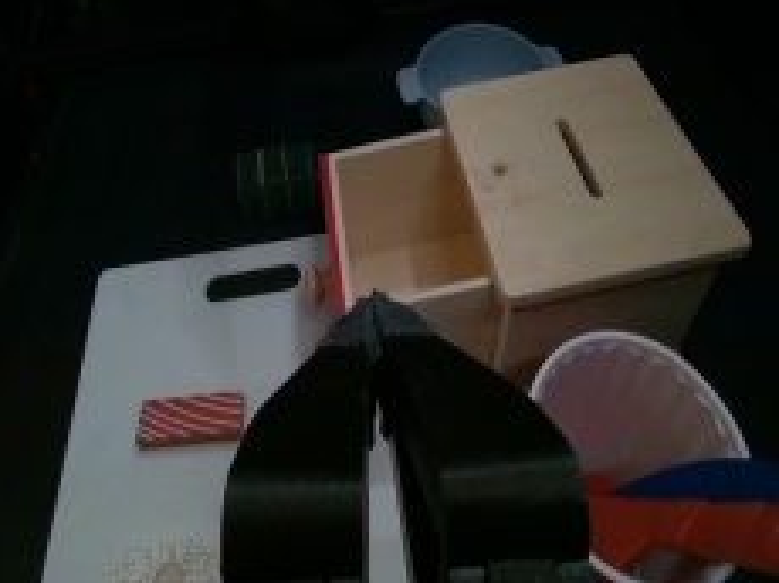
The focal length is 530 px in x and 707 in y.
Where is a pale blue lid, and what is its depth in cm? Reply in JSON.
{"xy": [472, 66], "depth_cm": 53.6}
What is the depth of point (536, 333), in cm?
32.3
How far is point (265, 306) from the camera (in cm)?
43.8
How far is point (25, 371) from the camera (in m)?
0.42
